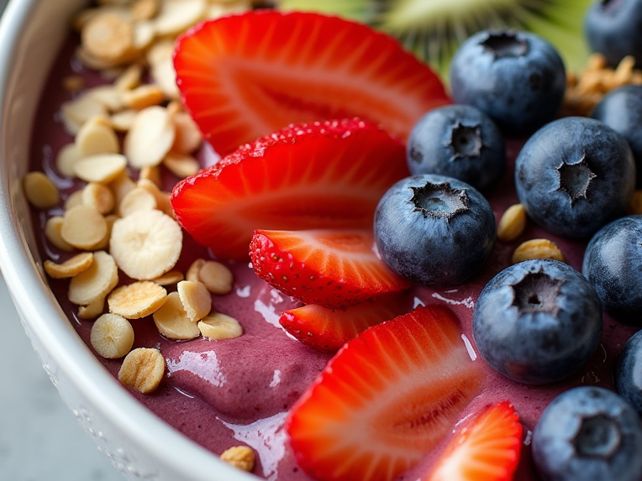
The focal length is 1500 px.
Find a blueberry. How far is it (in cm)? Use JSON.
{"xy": [537, 322], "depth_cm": 17.2}
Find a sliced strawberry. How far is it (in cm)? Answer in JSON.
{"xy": [297, 75], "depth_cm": 20.1}
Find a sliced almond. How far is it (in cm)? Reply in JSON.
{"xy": [146, 244], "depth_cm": 19.3}
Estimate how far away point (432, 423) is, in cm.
17.9
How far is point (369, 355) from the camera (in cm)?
17.8
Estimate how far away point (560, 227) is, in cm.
18.8
